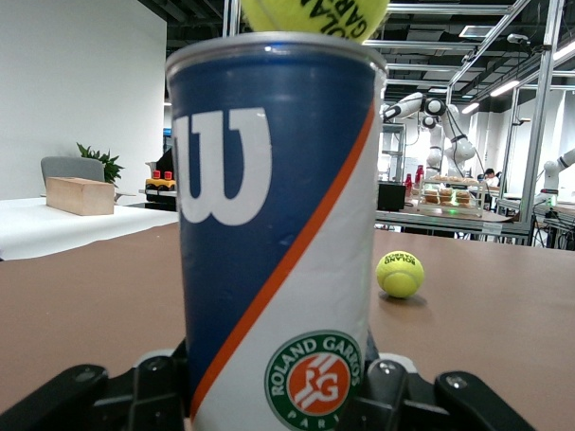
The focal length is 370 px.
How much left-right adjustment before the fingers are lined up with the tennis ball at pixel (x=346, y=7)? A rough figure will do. Right: 2 centimeters
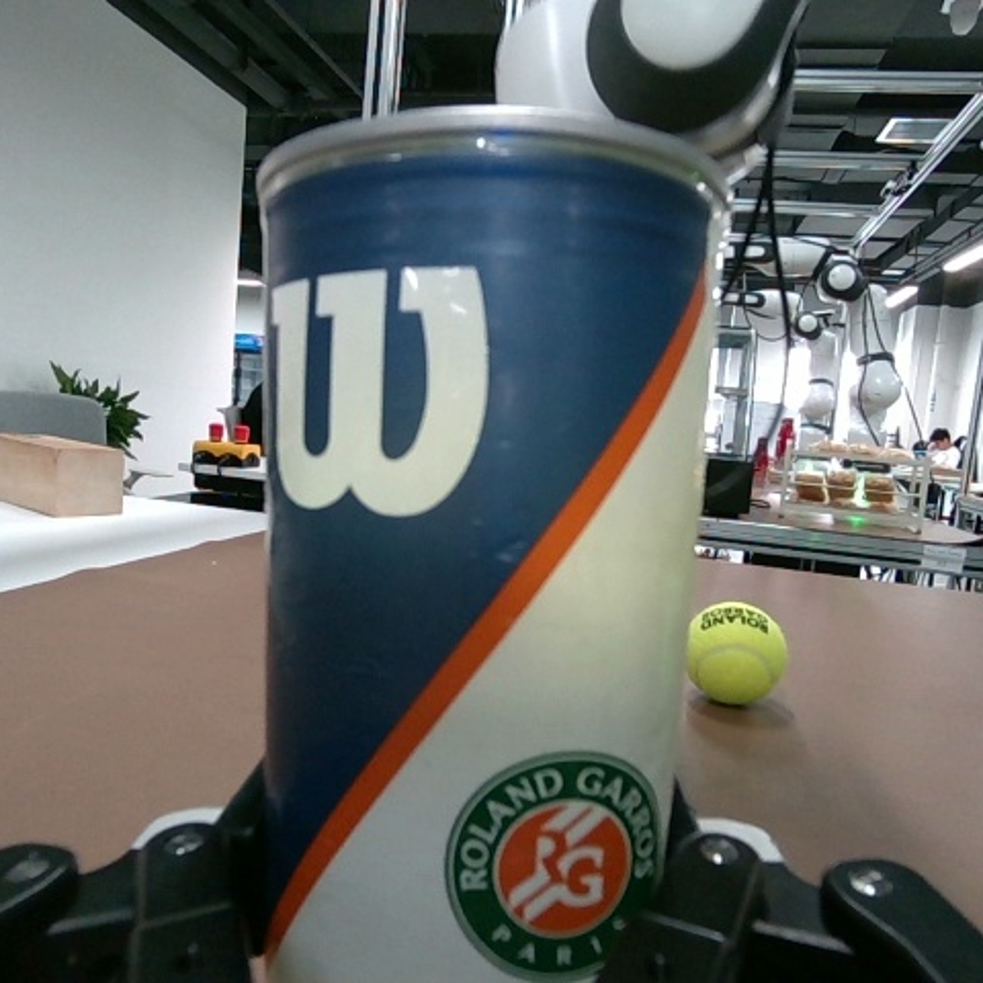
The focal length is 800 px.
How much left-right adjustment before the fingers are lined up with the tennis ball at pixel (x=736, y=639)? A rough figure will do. Right: 15 centimeters
